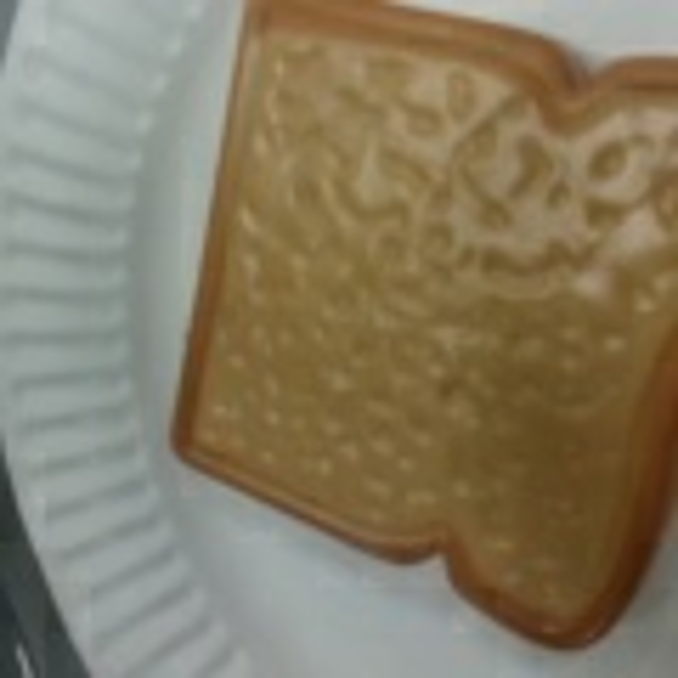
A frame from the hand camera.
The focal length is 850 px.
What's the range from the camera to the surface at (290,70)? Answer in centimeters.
13.1 cm
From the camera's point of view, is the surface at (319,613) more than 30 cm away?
no
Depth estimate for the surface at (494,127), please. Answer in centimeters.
11.9 cm
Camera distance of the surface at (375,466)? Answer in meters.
0.135 m
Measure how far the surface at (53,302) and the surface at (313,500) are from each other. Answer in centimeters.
6.9 cm
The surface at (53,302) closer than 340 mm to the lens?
yes
